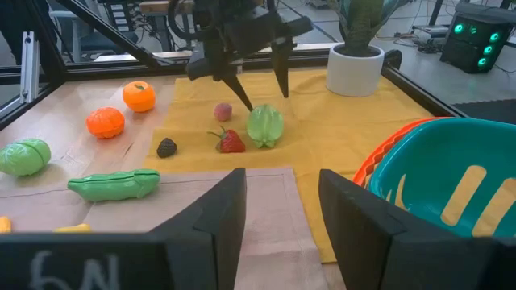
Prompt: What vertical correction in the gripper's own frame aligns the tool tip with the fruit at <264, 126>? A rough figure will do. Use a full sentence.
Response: The up/down move of the end effector in its own frame that lines it up with the fruit at <264, 126> is 5 cm down.

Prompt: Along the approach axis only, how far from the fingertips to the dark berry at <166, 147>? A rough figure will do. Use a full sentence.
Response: Projected onto the approach axis, the distance from the fingertips to the dark berry at <166, 147> comes to 23 cm.

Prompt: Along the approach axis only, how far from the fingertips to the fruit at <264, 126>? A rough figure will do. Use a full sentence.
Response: Projected onto the approach axis, the distance from the fingertips to the fruit at <264, 126> comes to 26 cm.

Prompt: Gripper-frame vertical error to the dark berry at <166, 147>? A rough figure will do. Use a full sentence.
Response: The up/down offset of the dark berry at <166, 147> from the tool axis, in gripper coordinates, is 7 cm down.

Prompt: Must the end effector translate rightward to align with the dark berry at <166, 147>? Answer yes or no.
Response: No

